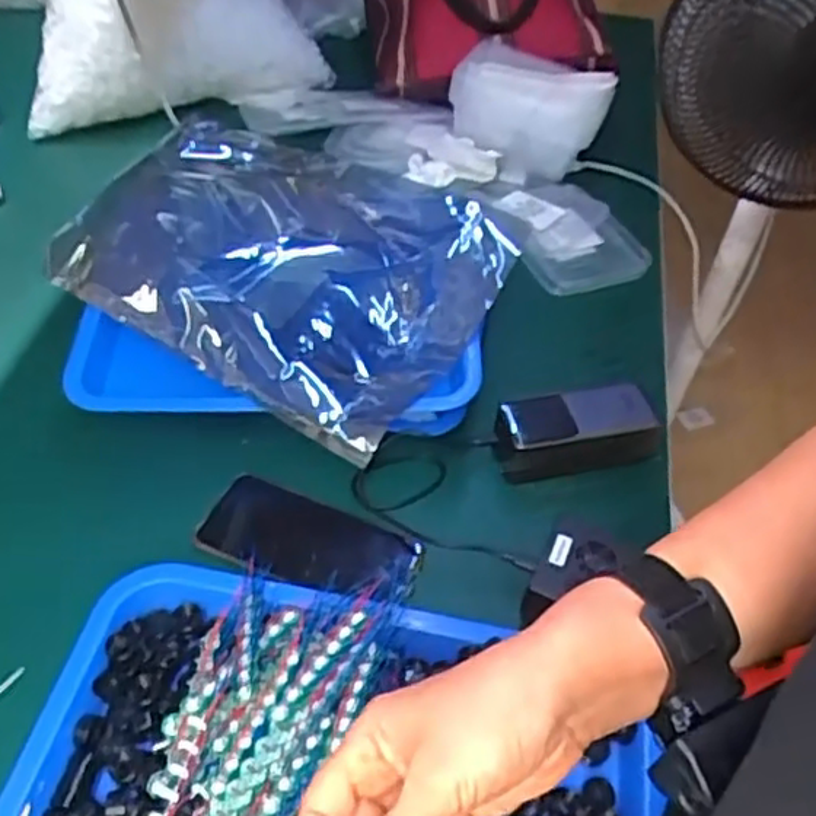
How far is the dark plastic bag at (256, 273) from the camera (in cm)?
71.6
